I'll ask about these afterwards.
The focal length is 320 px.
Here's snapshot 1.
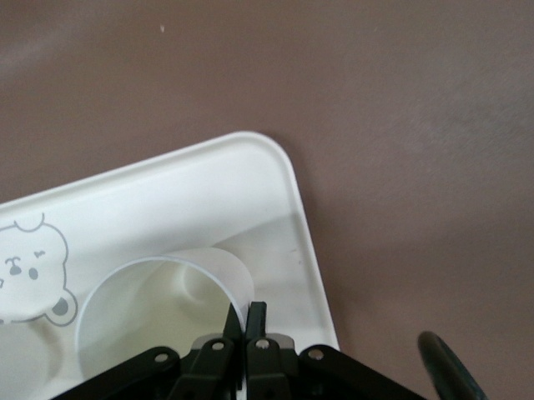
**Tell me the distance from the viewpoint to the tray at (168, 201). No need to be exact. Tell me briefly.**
Somewhere near 23 cm.

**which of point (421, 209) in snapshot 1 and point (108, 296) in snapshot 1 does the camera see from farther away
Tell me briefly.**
Farther: point (421, 209) in snapshot 1

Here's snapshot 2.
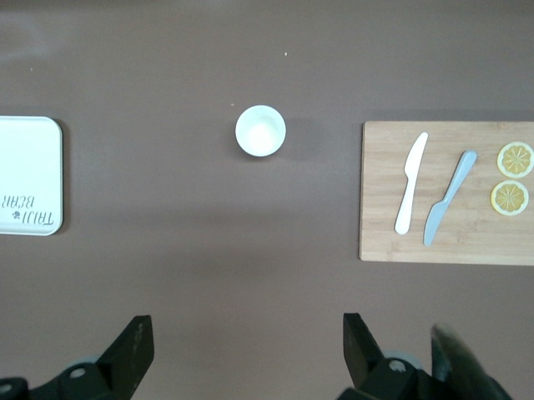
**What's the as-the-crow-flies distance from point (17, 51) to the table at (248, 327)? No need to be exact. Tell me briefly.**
67 cm or so.

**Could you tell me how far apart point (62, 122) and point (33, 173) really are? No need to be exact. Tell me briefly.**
It comes to 11 cm.

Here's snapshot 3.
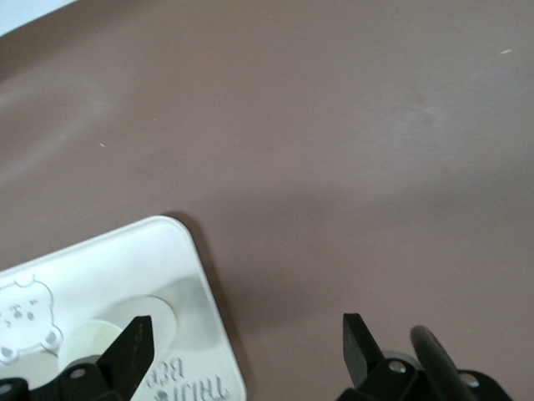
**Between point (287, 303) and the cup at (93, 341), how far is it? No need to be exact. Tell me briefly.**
~18 cm

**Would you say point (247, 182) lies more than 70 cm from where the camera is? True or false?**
False

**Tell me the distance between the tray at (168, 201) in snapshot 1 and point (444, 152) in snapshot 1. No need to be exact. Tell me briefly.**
Roughly 19 cm.

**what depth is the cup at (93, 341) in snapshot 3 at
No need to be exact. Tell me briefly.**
About 28 cm from the camera.

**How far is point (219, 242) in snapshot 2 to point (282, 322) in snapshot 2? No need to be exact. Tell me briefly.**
Roughly 19 cm in a straight line.

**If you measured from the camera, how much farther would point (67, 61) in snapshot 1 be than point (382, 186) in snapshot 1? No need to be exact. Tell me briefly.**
Roughly 3 cm.

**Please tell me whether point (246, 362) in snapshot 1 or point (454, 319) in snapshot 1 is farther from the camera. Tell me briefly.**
Point (454, 319) in snapshot 1 is further.

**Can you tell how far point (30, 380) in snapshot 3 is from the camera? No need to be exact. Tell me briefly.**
The camera is 37 cm from point (30, 380) in snapshot 3.

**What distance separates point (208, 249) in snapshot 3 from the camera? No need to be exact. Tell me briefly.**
It's 32 cm away.

